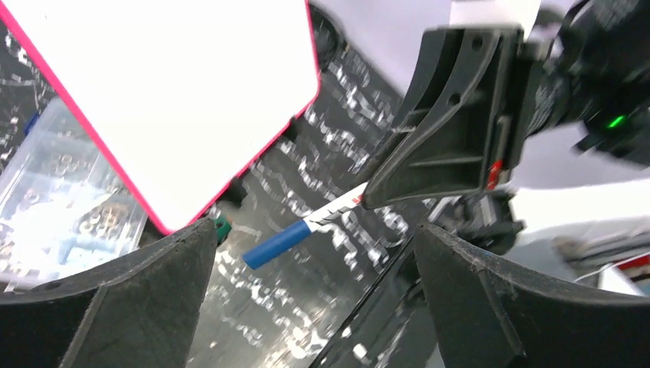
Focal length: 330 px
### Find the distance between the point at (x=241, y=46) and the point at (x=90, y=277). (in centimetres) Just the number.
36.0

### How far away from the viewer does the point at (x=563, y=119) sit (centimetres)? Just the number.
23.6

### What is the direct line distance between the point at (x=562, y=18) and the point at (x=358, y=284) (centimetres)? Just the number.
36.6

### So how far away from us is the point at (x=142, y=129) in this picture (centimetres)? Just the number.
30.4

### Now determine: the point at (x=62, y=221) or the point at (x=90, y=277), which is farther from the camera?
point at (x=62, y=221)

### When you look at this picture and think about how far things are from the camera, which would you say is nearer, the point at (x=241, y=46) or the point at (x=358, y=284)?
point at (x=241, y=46)

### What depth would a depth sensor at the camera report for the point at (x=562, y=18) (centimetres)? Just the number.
21.7

